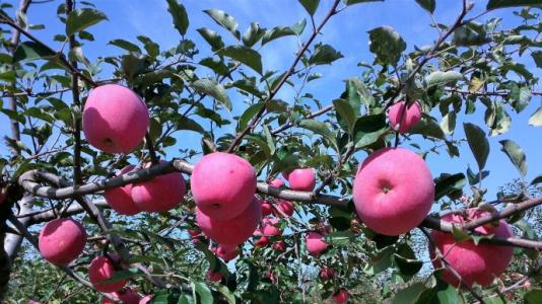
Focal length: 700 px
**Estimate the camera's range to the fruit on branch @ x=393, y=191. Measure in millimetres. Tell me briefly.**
The camera is 700mm from the fruit on branch @ x=393, y=191.

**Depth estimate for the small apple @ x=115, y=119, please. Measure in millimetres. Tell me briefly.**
The small apple @ x=115, y=119 sits about 811mm away.

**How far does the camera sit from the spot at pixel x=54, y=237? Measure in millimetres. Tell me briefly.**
About 1025mm.

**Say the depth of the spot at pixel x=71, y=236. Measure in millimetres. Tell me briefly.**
Around 1032mm.

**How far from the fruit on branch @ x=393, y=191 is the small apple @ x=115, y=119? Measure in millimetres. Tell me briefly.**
Roughly 332mm in a straight line.

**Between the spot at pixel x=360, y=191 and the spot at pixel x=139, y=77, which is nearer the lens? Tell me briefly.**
That's the spot at pixel x=360, y=191.

